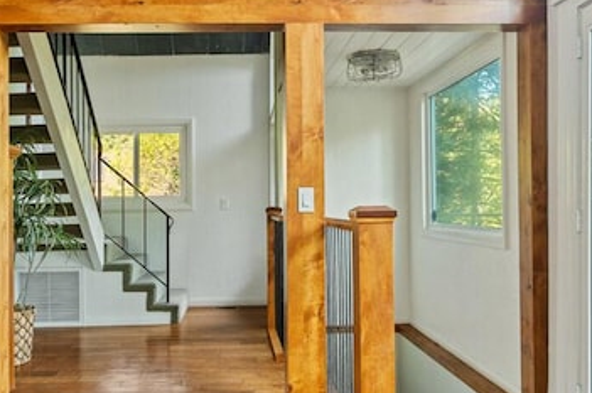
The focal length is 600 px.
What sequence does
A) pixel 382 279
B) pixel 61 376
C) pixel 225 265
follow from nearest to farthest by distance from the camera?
pixel 382 279 → pixel 61 376 → pixel 225 265

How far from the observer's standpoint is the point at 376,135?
5.71 meters

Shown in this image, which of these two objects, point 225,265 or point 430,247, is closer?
point 430,247

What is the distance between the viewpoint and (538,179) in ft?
9.99

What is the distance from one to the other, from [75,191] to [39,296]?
1275 mm

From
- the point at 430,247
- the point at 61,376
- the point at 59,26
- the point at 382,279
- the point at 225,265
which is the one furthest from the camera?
the point at 225,265

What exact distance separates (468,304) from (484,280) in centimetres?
33

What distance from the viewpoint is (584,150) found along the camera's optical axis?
2762mm

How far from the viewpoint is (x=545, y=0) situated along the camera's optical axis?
9.96 ft

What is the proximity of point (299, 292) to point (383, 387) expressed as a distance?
2.64 ft

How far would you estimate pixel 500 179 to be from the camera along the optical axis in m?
4.06

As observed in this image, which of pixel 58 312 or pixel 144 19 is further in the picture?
pixel 58 312

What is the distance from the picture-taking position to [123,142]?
22.0 feet

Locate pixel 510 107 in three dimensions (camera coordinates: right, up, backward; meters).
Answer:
(1.31, 0.55, -3.84)

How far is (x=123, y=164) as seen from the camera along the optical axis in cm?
670

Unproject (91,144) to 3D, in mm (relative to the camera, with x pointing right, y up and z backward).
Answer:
(-2056, 525, -5916)

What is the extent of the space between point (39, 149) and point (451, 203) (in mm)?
3322

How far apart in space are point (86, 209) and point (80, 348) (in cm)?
121

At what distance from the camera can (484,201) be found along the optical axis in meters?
4.26

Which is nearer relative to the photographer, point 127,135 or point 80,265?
point 80,265

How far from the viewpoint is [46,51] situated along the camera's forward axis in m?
4.01

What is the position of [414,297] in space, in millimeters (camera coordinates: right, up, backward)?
(1064, -925, -5600)

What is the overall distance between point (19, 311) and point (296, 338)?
2.34 m
